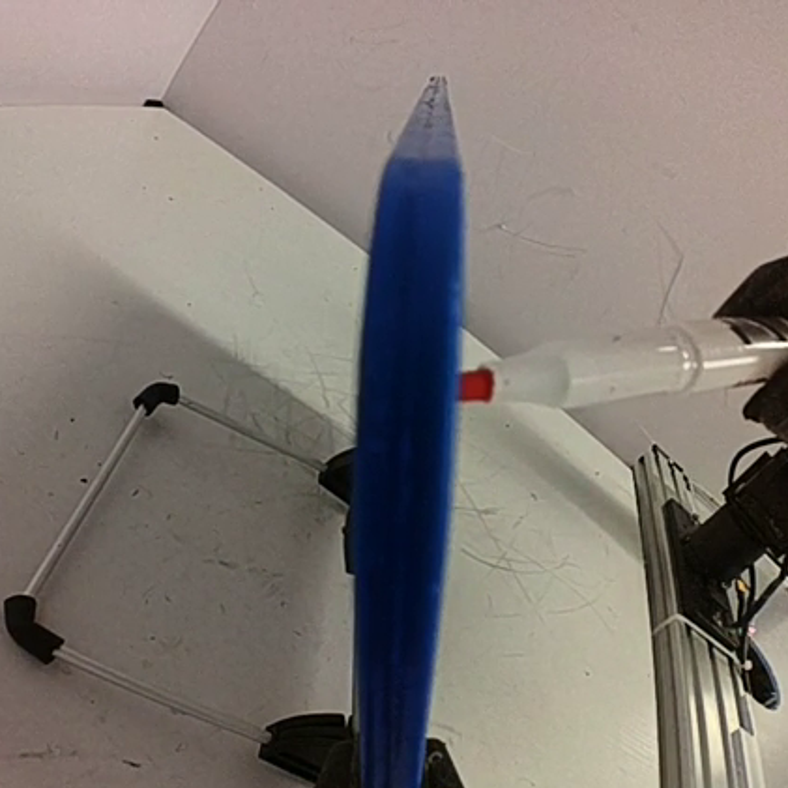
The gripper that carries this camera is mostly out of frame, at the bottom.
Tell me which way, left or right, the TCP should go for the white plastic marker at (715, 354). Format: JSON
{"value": "right"}
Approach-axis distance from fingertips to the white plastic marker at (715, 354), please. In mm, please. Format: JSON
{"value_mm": 11}
